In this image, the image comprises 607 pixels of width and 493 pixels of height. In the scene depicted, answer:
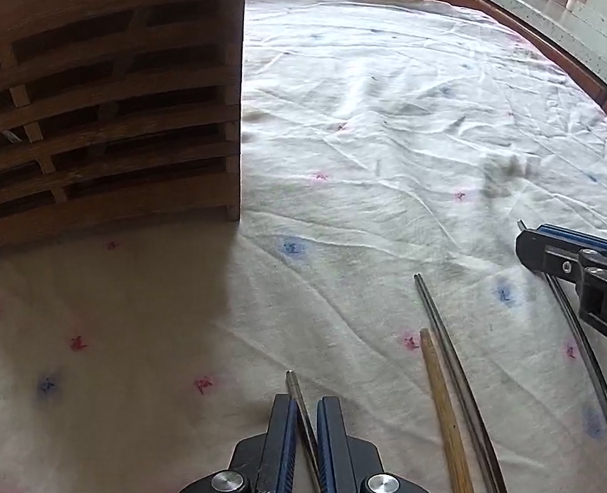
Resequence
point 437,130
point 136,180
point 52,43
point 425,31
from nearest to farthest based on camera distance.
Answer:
point 52,43, point 136,180, point 437,130, point 425,31

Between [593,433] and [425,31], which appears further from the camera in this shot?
[425,31]

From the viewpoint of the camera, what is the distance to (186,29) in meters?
0.102

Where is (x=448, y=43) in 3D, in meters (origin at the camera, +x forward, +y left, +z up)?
(0.363, -0.151, 0.222)

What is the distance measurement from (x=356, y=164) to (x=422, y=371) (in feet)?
0.367

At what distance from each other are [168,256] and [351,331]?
0.078 meters

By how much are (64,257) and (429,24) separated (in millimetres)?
444

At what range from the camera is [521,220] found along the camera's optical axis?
0.194 m

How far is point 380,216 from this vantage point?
0.592 feet

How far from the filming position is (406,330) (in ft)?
0.472

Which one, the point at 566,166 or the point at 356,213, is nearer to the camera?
the point at 356,213

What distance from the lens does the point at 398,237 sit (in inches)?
6.82

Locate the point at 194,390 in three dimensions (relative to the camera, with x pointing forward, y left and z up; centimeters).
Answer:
(12.1, 3.6, -4.7)

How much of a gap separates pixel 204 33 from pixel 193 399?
0.116 m

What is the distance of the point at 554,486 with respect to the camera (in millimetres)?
107

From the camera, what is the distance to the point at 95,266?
5.80 inches

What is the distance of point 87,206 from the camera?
141 mm

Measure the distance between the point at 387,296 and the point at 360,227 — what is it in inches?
1.41

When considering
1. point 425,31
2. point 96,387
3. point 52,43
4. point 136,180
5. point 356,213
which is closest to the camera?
point 52,43

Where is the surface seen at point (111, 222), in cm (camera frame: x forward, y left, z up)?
(16.2, 8.5, 1.3)

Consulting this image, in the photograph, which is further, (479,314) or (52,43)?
(479,314)

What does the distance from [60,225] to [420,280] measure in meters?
0.152

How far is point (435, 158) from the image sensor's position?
0.216m
